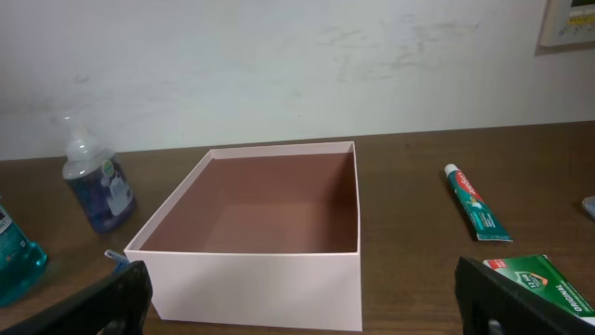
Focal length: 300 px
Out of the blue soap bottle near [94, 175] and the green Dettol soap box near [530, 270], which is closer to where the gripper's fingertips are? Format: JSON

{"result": "green Dettol soap box"}

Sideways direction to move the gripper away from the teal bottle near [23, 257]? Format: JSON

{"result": "right"}

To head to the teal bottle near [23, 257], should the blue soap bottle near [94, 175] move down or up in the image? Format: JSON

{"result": "down"}

